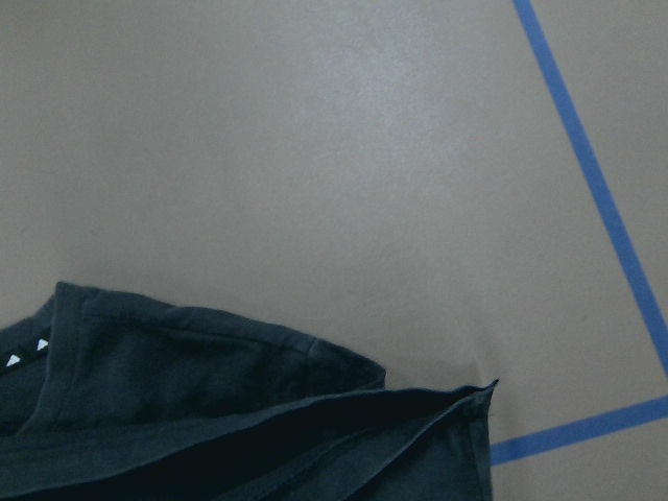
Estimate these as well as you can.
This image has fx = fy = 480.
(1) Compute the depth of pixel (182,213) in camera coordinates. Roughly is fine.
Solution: 27 cm, roughly.
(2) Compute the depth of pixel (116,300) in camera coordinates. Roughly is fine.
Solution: 26 cm, roughly.
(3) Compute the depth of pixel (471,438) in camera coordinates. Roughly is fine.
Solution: 24 cm, roughly.
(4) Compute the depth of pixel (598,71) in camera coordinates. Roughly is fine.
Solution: 28 cm, roughly.
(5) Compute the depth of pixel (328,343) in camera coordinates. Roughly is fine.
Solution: 25 cm, roughly.
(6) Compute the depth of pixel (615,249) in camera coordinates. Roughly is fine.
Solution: 26 cm, roughly.
